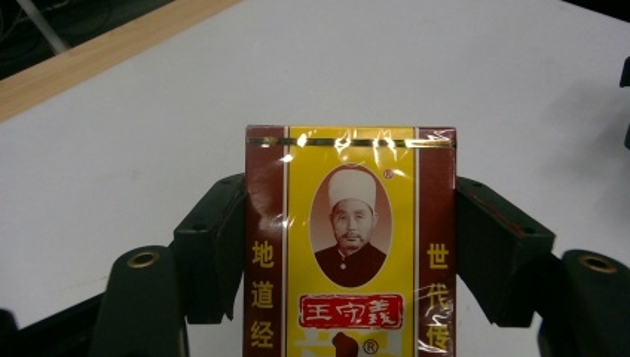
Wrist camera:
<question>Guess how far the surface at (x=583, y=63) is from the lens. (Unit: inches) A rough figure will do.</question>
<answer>The depth is 11 inches.</answer>
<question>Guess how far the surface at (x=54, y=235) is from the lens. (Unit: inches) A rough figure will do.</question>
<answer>The depth is 8 inches.</answer>
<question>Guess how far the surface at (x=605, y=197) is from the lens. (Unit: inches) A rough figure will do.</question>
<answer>The depth is 8 inches.</answer>
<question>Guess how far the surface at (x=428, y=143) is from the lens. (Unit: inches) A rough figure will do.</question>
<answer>The depth is 3 inches.</answer>
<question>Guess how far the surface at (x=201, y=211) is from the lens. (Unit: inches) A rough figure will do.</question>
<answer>The depth is 3 inches.</answer>
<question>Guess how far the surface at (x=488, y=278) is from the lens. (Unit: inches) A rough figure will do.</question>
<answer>The depth is 3 inches.</answer>
